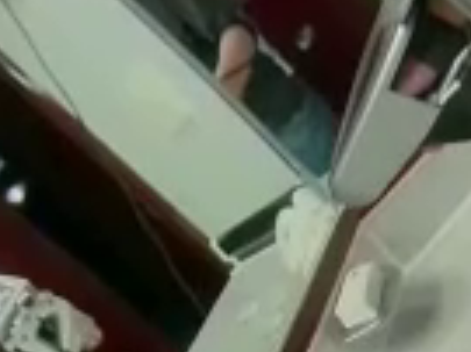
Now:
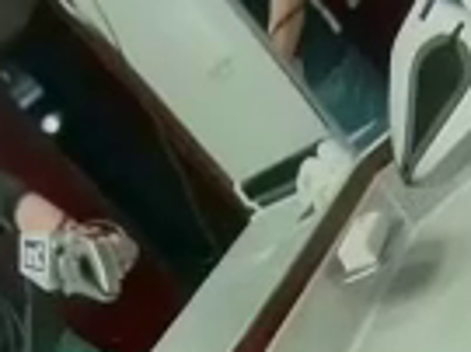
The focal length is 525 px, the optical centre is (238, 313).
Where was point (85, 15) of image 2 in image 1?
[40, 86]
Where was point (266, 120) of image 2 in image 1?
[236, 174]
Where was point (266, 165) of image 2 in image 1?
[241, 219]
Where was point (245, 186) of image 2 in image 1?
[222, 242]
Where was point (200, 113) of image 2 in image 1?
[168, 174]
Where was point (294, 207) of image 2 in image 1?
[276, 260]
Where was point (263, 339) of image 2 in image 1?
out of view
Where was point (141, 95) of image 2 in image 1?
[106, 163]
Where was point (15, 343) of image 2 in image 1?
out of view
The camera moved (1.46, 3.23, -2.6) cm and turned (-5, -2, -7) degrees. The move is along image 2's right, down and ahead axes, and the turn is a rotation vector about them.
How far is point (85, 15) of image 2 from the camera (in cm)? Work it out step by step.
In image 1: (40, 86)
Lens distortion: too large to triangulate
Depth by eye: about 112.2 cm
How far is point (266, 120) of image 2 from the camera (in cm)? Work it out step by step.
In image 1: (236, 174)
Lens distortion: too large to triangulate
Depth by eye: about 111.1 cm
